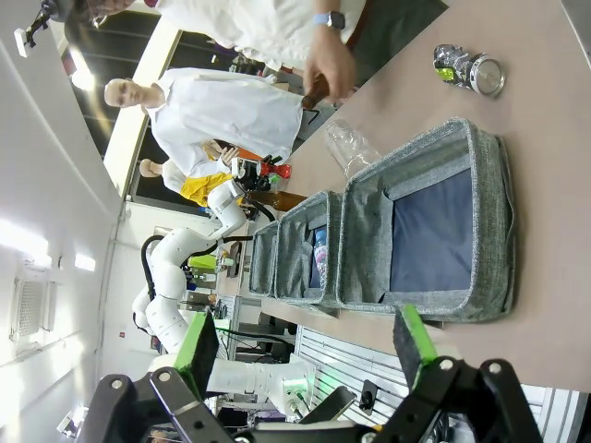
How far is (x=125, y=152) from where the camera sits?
14.652 feet

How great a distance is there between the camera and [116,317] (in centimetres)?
460.1

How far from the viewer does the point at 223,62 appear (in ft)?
12.178

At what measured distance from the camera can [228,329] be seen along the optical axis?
2.376 meters

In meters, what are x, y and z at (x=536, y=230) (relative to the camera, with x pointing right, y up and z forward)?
(0.263, -0.002, 0.301)

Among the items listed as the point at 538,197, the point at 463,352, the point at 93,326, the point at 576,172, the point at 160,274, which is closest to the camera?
the point at 576,172

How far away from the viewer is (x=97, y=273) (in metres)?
4.340

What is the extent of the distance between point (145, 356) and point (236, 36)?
510.0 centimetres

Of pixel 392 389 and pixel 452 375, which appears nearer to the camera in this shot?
pixel 452 375

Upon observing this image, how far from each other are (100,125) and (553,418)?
4.891 metres

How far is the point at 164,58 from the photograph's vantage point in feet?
11.698

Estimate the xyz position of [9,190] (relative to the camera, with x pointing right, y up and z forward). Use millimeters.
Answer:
(-2203, 289, 1886)

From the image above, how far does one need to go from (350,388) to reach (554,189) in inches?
28.89

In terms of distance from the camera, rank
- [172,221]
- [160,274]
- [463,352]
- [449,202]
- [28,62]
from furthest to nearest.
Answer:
[172,221], [28,62], [160,274], [449,202], [463,352]

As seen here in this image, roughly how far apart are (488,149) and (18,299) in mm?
3176

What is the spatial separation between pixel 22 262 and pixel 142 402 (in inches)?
121.62

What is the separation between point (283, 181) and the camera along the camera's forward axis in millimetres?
1278

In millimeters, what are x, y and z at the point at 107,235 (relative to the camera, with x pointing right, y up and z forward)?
(-2963, -121, 4696)

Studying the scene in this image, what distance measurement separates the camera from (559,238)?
270 mm

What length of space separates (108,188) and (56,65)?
8.285 feet

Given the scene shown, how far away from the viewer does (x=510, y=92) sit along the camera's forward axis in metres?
0.350

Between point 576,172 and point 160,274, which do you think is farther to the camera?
point 160,274

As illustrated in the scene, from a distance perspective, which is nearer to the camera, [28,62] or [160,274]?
[160,274]
